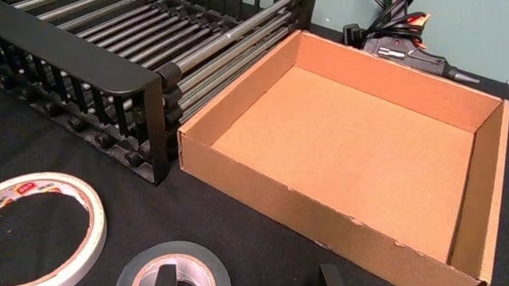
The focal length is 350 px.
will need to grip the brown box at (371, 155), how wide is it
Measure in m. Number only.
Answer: 0.20
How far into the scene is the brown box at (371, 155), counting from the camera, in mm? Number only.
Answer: 295
